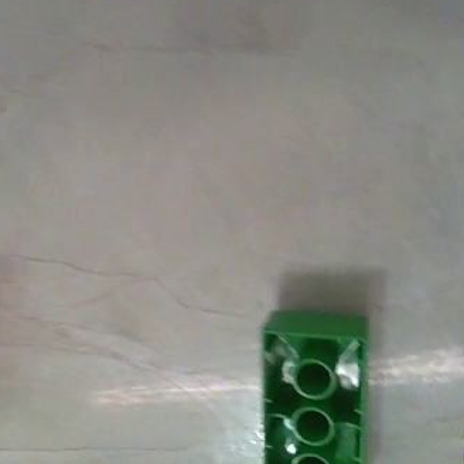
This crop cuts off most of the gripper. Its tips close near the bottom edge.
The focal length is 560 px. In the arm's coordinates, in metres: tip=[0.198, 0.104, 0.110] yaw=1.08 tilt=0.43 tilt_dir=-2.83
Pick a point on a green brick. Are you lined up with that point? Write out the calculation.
Green brick: pixel (313, 418)
Where the gripper would land: (284, 287)
Error right in the image ~ 0.013 m
Error up in the image ~ -0.039 m
Image right, in the arm's axes = (cos(yaw), sin(yaw)) = (cos(1.08), sin(1.08)) = (0.471, 0.882)
Image up, in the arm's axes = (-sin(yaw), cos(yaw)) = (-0.882, 0.471)
Move = error right * image right + error up * image up = 0.013 * (0.471, 0.882) + (-0.039) * (-0.882, 0.471) = (0.041, -0.007) m
Target = tip + move = (0.198, 0.104) + (0.041, -0.007) = (0.239, 0.097) m
Length of the move = sqrt(0.041**2 + (-0.007)**2) = 0.042 m
Lined up (within 0.02 m)? 0.042 >= 0.02, so no
